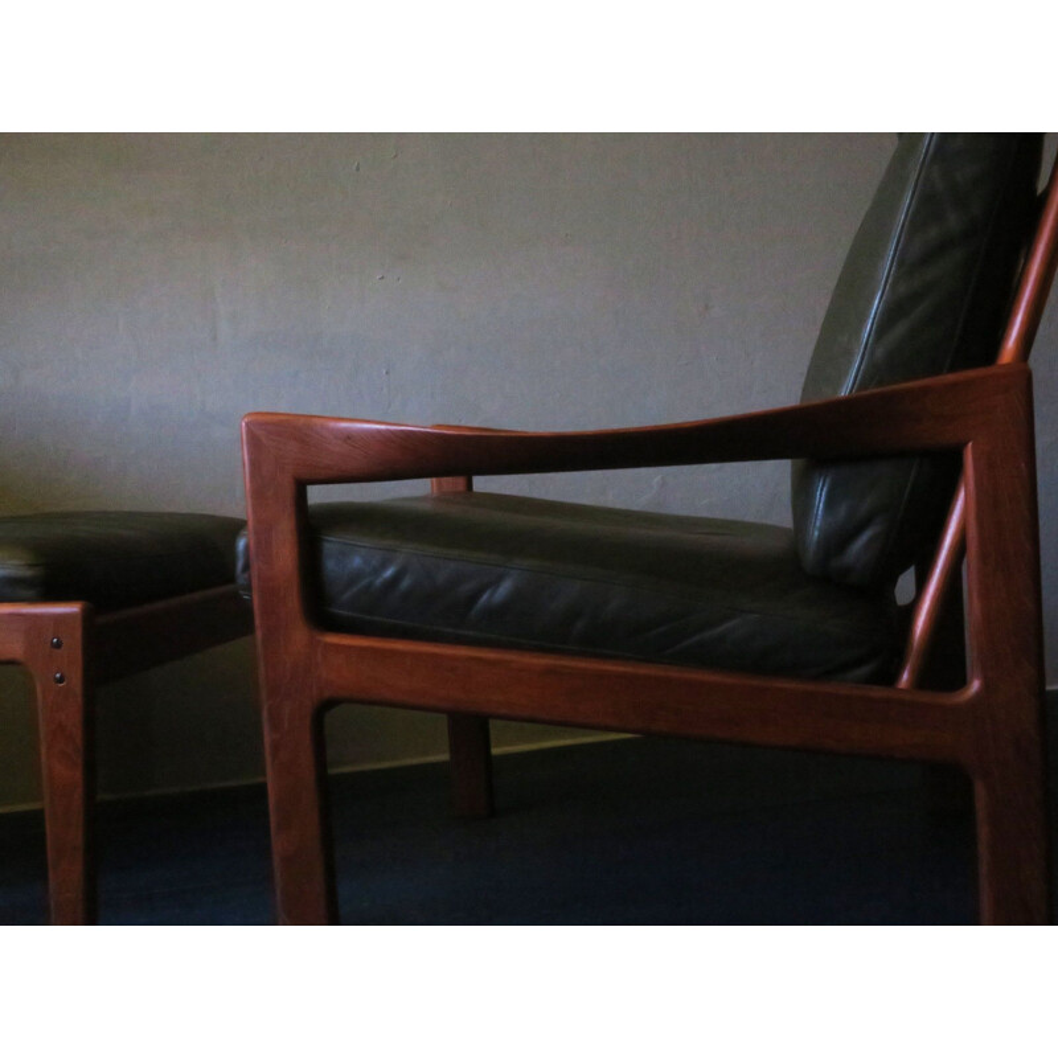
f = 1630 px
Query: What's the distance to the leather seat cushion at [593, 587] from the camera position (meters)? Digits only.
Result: 1.36
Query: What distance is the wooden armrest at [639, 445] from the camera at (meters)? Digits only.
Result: 1.30
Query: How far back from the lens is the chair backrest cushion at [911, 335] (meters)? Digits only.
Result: 1.33
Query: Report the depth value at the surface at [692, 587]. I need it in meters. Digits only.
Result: 1.35
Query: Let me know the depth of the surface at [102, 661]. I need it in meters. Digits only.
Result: 1.54
